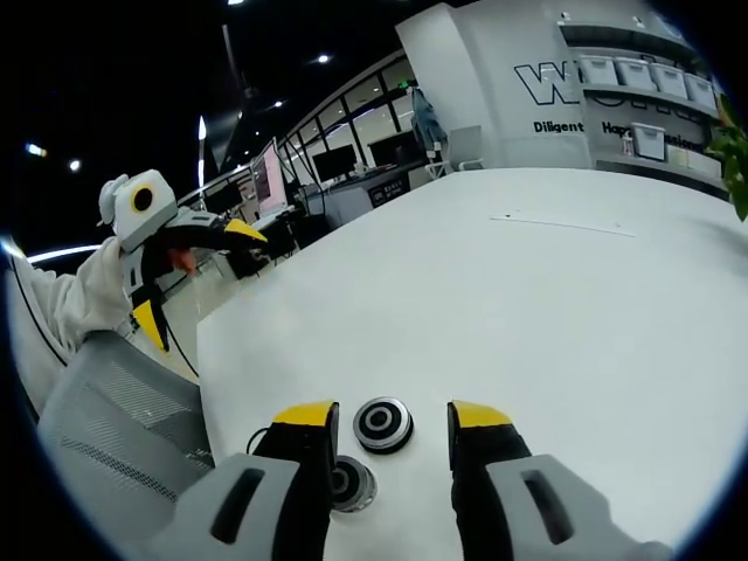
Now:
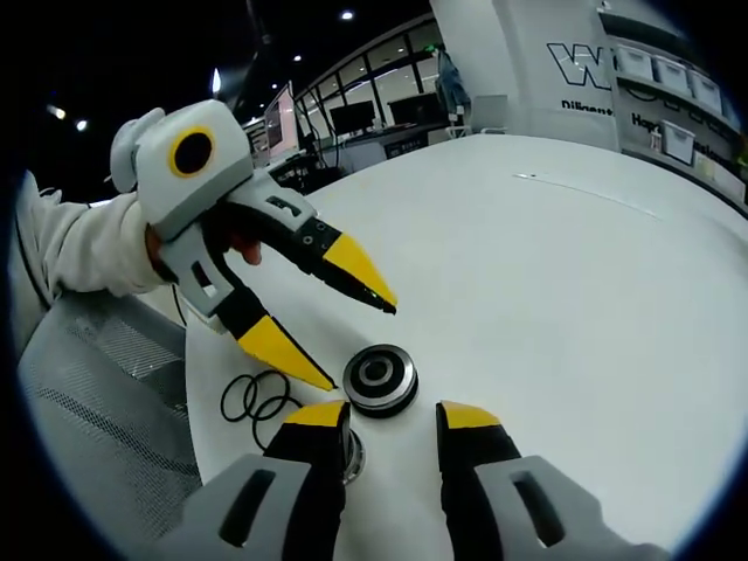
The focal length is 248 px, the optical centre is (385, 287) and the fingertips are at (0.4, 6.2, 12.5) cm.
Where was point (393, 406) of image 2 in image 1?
[395, 444]
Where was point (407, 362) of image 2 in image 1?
[403, 410]
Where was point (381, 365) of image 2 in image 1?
[382, 413]
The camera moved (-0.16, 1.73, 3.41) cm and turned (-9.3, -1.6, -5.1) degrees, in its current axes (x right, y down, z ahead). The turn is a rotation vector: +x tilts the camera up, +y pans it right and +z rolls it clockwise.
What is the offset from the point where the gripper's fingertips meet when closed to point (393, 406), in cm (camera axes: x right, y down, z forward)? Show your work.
In image 1: (395, 444)
Lens distortion: too large to triangulate
Estimated depth: about 11.8 cm
Right of the camera: about 0.4 cm
Down from the camera: about 6.2 cm
From the fingertips = (right, down, depth) - fingertips = (0.4, 6.2, 11.8) - (0.4, 6.2, 12.5) = (0.0, 0.0, -0.7) cm
Would closing now pinch that exact spot? yes
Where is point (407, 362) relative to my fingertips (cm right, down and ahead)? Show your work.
In image 1: (403, 410)
Lens distortion: small
Corrected for the turn = (403, 410) rotated by (9.3, 1.6, 5.1) degrees = (400, 365)
Parallax in x = 400 - 407 = -7 px, too small to triangulate
Estimated depth: about 13.1 cm
Right of the camera = (x - centre x) * depth / focal length = (407 - 385) * 13.1 / 248 = 1.2 cm
Down from the camera = (y - centre y) * depth / focal length = (362 - 287) * 13.1 / 248 = 4.0 cm
From the fingertips = (right, down, depth) - fingertips = (1.2, 4.0, 13.1) - (0.4, 6.2, 12.5) = (0.8, -2.2, 0.6) cm
Would closing now pinch that exact spot? no
